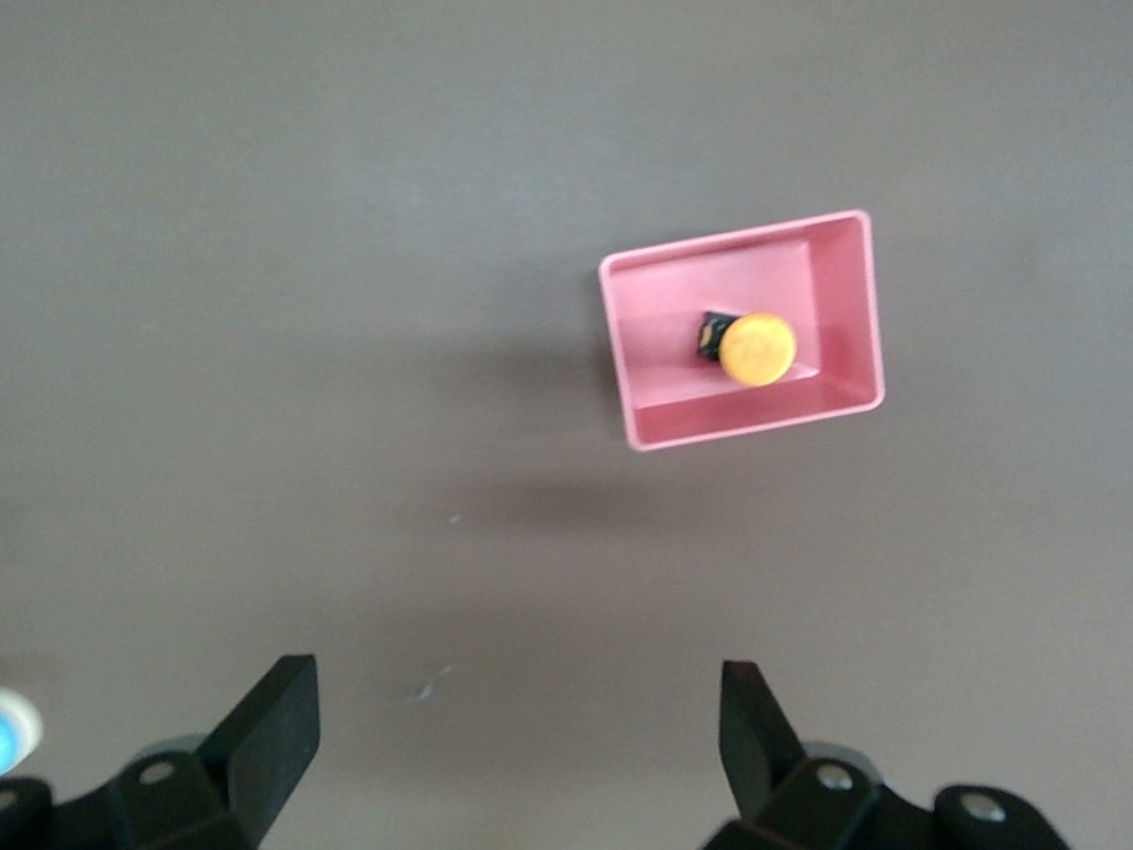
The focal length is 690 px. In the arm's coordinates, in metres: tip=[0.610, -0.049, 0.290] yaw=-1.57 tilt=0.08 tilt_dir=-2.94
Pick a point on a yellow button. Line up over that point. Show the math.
Yellow button: pixel (756, 346)
Spot straight below the gripper: (543, 433)
Gap right in the image ≈ 0.115 m
Gap up in the image ≈ 0.062 m
Image right, in the arm's axes = (cos(yaw), sin(yaw)) = (cos(-1.57), sin(-1.57)) = (0.001, -1.000)
Image up, in the arm's axes = (-sin(yaw), cos(yaw)) = (1.000, 0.001)
Move = gap right · image right + gap up · image up = 0.115 · (0.001, -1.000) + 0.062 · (1.000, 0.001) = (0.062, -0.115) m
New position = tip + move = (0.610, -0.049) + (0.062, -0.115) = (0.672, -0.164) m
Distance to move = √(0.062² + (-0.115)²) = 0.131 m
Lined up before the move (within 0.02 m)? 0.131 ≥ 0.02, so no
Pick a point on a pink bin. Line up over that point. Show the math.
Pink bin: pixel (804, 270)
Spot straight below the gripper: (543, 433)
Gap right in the image ≈ 0.167 m
Gap up in the image ≈ 0.104 m
Image right, in the arm's axes = (cos(yaw), sin(yaw)) = (cos(-1.57), sin(-1.57)) = (0.001, -1.000)
Image up, in the arm's axes = (-sin(yaw), cos(yaw)) = (1.000, 0.001)
Move = gap right · image right + gap up · image up = 0.167 · (0.001, -1.000) + 0.104 · (1.000, 0.001) = (0.104, -0.167) m
New position = tip + move = (0.610, -0.049) + (0.104, -0.167) = (0.714, -0.216) m
Distance to move = √(0.104² + (-0.167)²) = 0.197 m
Lined up before the move (within 0.02 m)? 0.197 ≥ 0.02, so no
